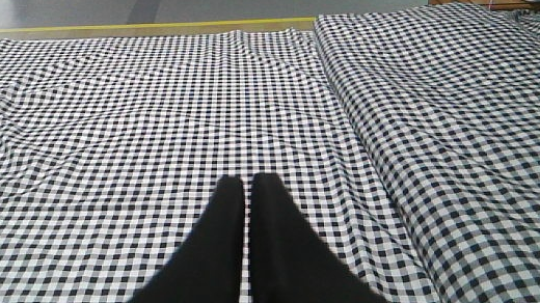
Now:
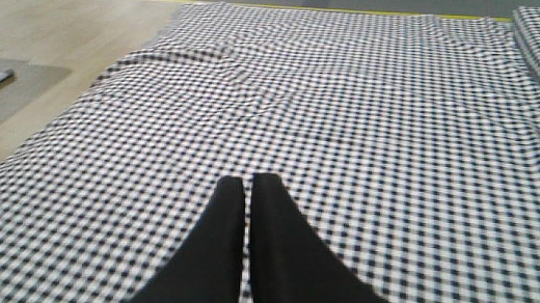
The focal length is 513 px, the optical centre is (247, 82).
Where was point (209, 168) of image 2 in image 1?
out of view
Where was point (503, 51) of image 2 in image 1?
[306, 63]
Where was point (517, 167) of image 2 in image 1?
[320, 202]
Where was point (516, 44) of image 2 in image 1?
[318, 54]
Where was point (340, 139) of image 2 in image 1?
[132, 204]
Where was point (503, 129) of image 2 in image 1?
[306, 156]
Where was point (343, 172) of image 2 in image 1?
[131, 252]
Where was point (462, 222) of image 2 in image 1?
hidden
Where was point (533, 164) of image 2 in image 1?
[334, 195]
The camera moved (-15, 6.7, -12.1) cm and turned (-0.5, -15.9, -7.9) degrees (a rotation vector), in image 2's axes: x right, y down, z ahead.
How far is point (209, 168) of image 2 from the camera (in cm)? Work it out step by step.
Same point in image 1: out of view, so can't triangulate
Depth ≈ 86.4 cm
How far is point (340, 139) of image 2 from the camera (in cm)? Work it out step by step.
Same point in image 1: (132, 204)
Lens distortion: small
Without the rotation = (132, 204) rotated by (0.5, 15.9, 7.9) degrees = (261, 189)
Disparity in x = 261 - 340 = -79 px
Pixels from centre = 261 - 247 = 14 px
Depth = (focal length · move right - pixels from centre · move ahead) / disparity = (513 · (-15) - 14 · (-12.1)) / (-79) = (-7695 - (-169.4)) / (-79) = -7525.6 / (-79) = 95.3 cm
